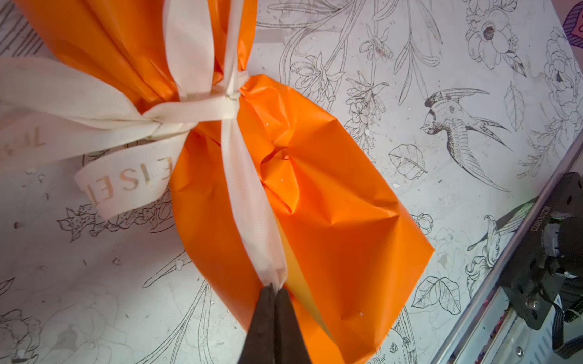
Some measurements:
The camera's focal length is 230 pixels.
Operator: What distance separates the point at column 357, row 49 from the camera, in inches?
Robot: about 8.6 inches
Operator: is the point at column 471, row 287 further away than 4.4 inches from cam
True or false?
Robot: true
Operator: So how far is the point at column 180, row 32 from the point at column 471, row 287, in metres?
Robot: about 0.334 metres
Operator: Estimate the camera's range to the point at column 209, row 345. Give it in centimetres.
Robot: about 15.9 centimetres
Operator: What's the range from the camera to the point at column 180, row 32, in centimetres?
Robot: about 8.7 centimetres
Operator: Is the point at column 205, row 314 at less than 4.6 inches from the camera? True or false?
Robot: false
